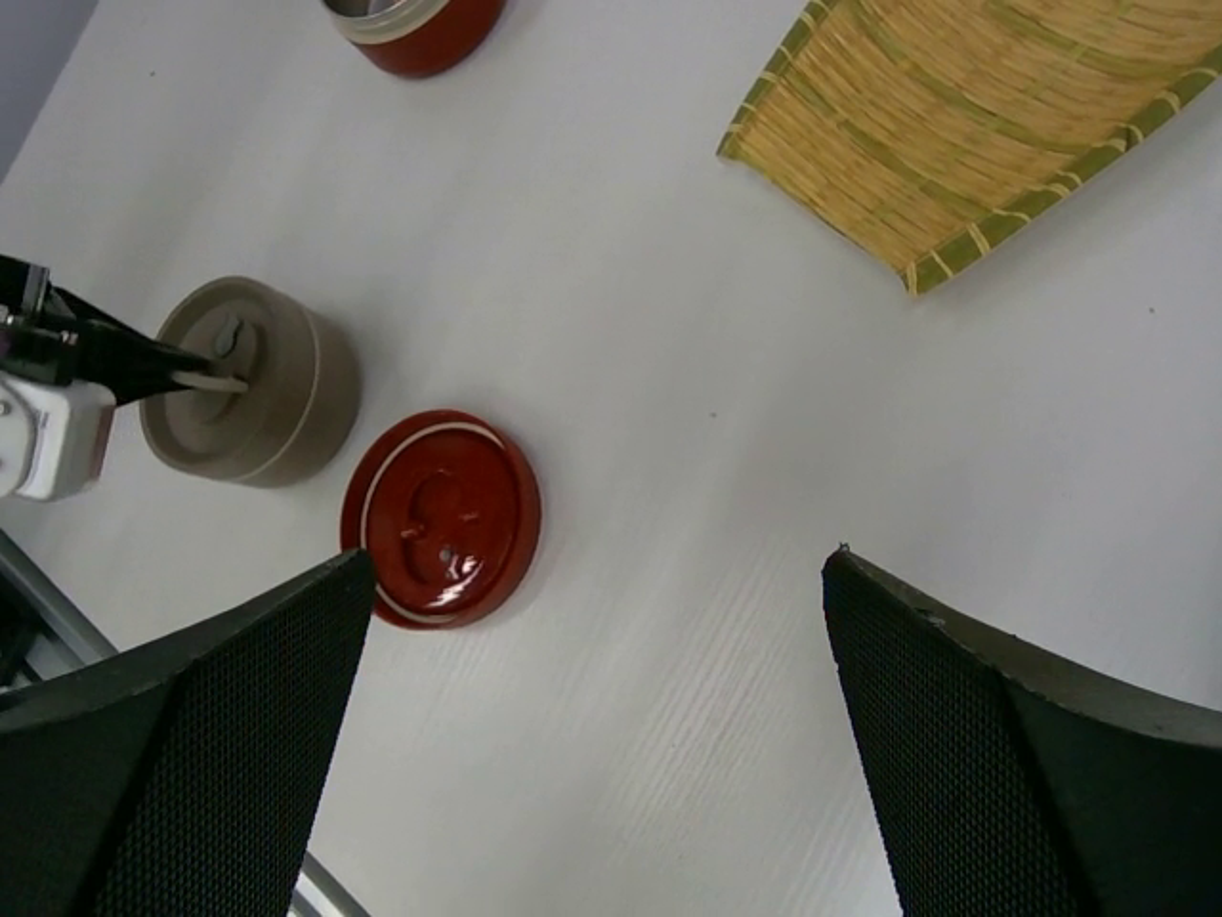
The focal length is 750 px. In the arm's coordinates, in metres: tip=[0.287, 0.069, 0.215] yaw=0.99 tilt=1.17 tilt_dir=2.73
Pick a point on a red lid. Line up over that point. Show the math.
Red lid: at (440, 518)
Spot straight below the gripper: (766, 621)
Error right in the picture ~ -0.171 m
Error up in the picture ~ 0.056 m
Picture right, in the arm's axes = (cos(yaw), sin(yaw)) = (cos(0.99), sin(0.99)) = (0.549, 0.836)
Picture up, in the arm's axes = (-sin(yaw), cos(yaw)) = (-0.836, 0.549)
Move = error right * picture right + error up * picture up = -0.171 * (0.549, 0.836) + 0.056 * (-0.836, 0.549) = (-0.141, -0.112) m
New position = tip + move = (0.287, 0.069) + (-0.141, -0.112) = (0.146, -0.043) m
Length of the move = sqrt((-0.141)**2 + (-0.112)**2) = 0.180 m
Lined up before moving (within 0.02 m)? 0.180 >= 0.02, so no
